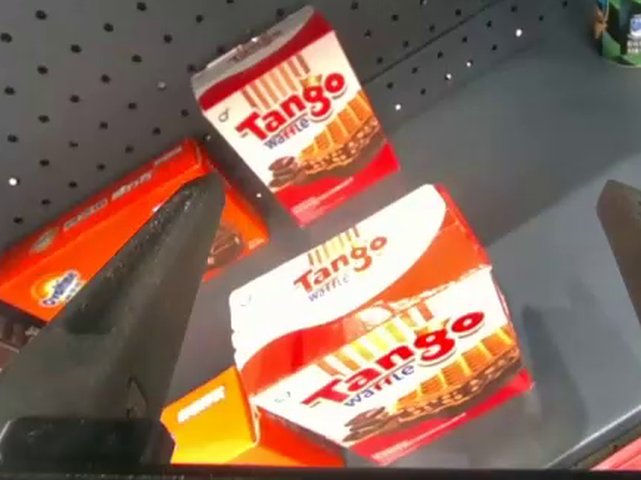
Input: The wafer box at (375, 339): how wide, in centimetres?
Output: About 9.6 cm across.
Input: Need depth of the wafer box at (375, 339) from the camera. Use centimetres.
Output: 17.4 cm.
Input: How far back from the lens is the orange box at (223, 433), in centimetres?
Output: It's 20.4 cm away.
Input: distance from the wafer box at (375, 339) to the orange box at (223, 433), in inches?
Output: Roughly 3.4 in in a straight line.
